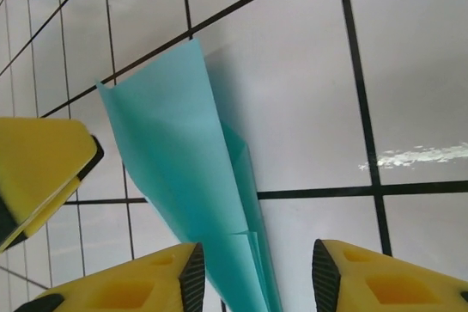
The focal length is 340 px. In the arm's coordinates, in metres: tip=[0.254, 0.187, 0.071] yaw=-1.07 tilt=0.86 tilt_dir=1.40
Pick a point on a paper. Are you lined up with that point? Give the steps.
Paper: at (187, 162)
Spot straight below the gripper: (360, 219)
Error right in the picture ≈ -0.092 m
Error up in the picture ≈ 0.022 m
Picture right, in the arm's axes = (cos(yaw), sin(yaw)) = (cos(-1.07), sin(-1.07)) = (0.480, -0.877)
Picture up, in the arm's axes = (-sin(yaw), cos(yaw)) = (0.877, 0.480)
Move = error right × picture right + error up × picture up = -0.092 × (0.480, -0.877) + 0.022 × (0.877, 0.480) = (-0.025, 0.091) m
Target = tip + move = (0.254, 0.187) + (-0.025, 0.091) = (0.229, 0.278) m
Length of the move = √((-0.025)² + 0.091²) = 0.094 m
Lined up (within 0.02 m)? 0.094 ≥ 0.02, so no
